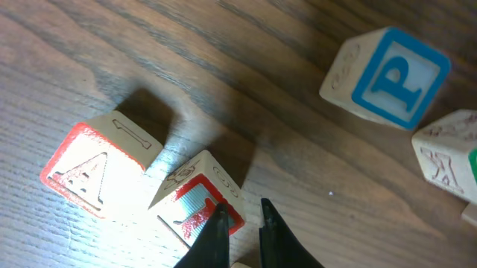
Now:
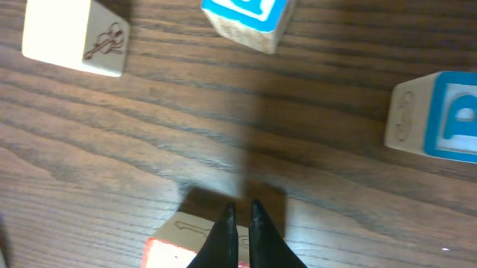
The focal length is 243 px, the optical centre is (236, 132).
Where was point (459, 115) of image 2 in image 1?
[389, 73]
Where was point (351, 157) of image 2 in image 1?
[286, 97]
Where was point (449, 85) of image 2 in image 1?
[392, 42]
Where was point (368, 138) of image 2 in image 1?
[306, 83]
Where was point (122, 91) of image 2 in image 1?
out of view
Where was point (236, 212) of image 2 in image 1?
on the gripper
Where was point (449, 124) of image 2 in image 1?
[379, 79]
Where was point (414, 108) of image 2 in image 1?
[357, 59]
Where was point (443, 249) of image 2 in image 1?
[330, 193]
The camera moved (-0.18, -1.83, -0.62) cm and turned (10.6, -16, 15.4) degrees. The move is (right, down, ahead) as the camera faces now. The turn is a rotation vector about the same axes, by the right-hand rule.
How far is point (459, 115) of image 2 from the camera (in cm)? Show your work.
Match in image 1: (389, 73)
Lens distortion: small
Without the rotation = (389, 73) rotated by (-10.6, 16, -15.4) degrees = (473, 55)
Parallax in y = 55 - 115 = -60 px
Pixels from centre = 55 - 132 = -77 px
Depth = (focal length · move down - pixels from centre · move ahead) / parallax = (243 · (-1.83) - (-77) · (-0.62)) / (-60) = (-444.69 - 47.74) / (-60) = -492.43 / (-60) = 8.2 cm
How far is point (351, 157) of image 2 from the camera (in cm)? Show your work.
Match in image 1: (286, 97)
Lens distortion: small
Without the rotation = (286, 97) rotated by (-10.6, 16, -15.4) degrees = (355, 118)
Parallax in y = 118 - 157 = -39 px
Pixels from centre = 118 - 132 = -14 px
Depth = (focal length · move down - pixels from centre · move ahead) / parallax = (243 · (-1.83) - (-14) · (-0.62)) / (-39) = (-444.69 - 8.68) / (-39) = -453.37 / (-39) = 11.6 cm
